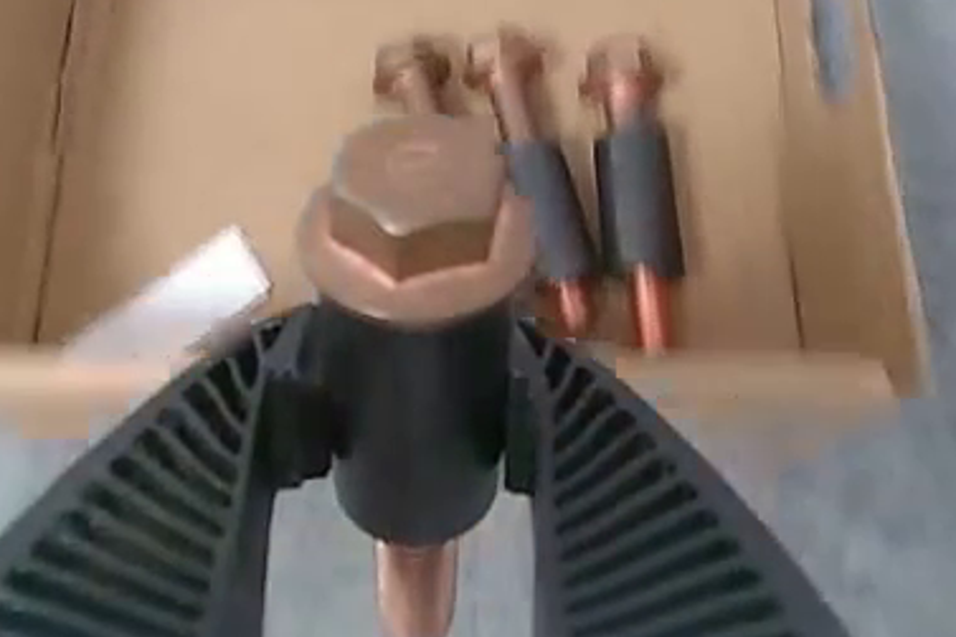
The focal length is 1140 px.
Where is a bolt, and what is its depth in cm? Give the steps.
Position in the image: (417, 181)
Endpoints: (330, 197), (500, 197)
Apparent size = 500 - 330 = 170 px
Physical size: about 1.6 cm
Distance from the camera = focal length * physical size / apparent size = 1140 * 1.6 / 170 = 10.7 cm
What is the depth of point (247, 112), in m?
0.30
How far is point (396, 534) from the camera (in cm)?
12.7
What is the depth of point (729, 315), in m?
0.27
